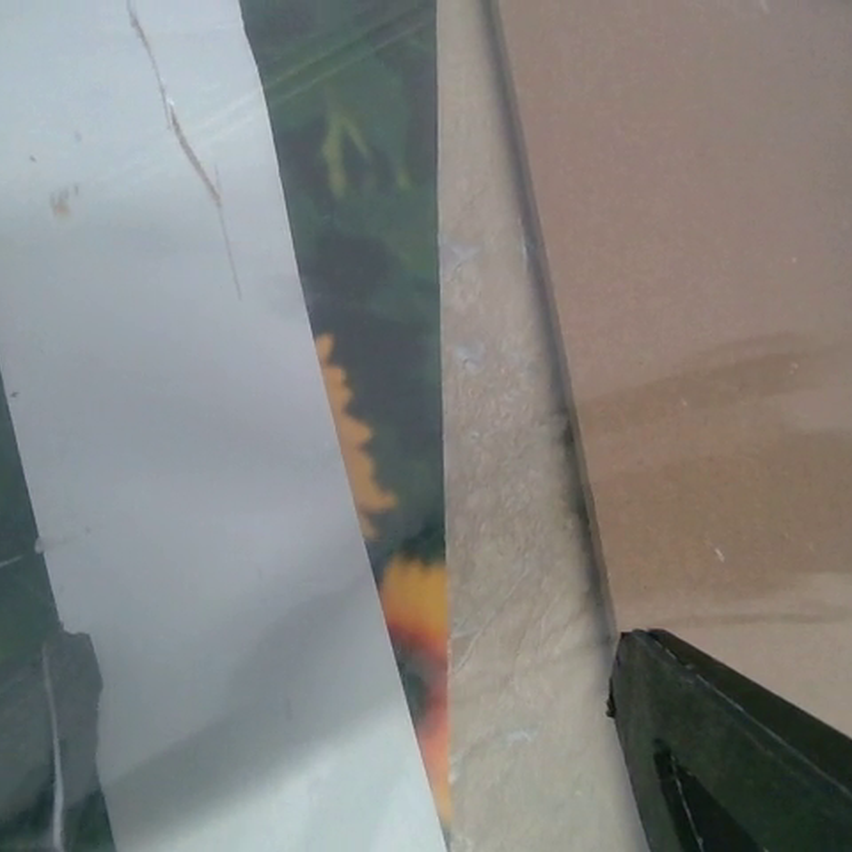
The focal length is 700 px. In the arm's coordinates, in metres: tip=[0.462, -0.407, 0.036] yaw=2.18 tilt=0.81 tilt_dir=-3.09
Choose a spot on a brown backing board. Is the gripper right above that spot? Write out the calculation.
Brown backing board: pixel (717, 142)
Going straight down, the gripper lands at: (292, 659)
Gap right in the image ≈ 0.124 m
Gap up in the image ≈ 0.129 m
Image right, in the arm's axes = (cos(yaw), sin(yaw)) = (cos(2.18), sin(2.18)) = (-0.572, 0.820)
Image up, in the arm's axes = (-sin(yaw), cos(yaw)) = (-0.820, -0.572)
Move = gap right × image right + gap up × image up = 0.124 × (-0.572, 0.820) + 0.129 × (-0.820, -0.572) = (-0.177, 0.028) m
Target = tip + move = (0.462, -0.407) + (-0.177, 0.028) = (0.285, -0.379) m
Distance to move = √((-0.177)² + 0.028²) = 0.179 m
Lined up (within 0.02 m)? 0.179 ≥ 0.02, so no
